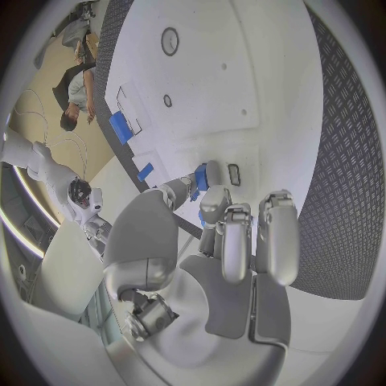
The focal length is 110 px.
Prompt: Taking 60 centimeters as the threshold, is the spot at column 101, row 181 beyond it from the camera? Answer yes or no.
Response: Yes.

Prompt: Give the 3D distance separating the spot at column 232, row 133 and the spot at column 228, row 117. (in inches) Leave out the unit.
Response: 0.6

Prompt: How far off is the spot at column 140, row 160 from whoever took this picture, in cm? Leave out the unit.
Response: 25.6

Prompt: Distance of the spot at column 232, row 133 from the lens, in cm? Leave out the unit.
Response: 9.0

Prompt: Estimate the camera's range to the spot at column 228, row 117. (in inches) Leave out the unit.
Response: 3.1

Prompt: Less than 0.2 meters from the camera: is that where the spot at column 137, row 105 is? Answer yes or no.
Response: Yes.

